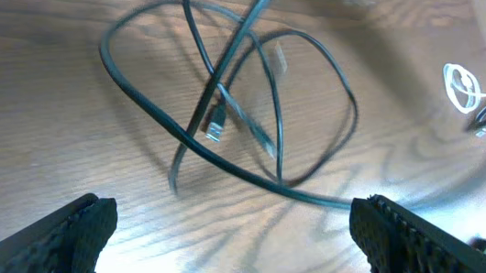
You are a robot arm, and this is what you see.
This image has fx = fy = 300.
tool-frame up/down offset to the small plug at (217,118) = 0.06 m down
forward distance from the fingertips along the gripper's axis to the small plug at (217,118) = 0.18 m
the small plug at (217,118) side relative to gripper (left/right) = Left
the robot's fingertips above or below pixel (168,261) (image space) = Above
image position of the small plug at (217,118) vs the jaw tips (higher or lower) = Higher
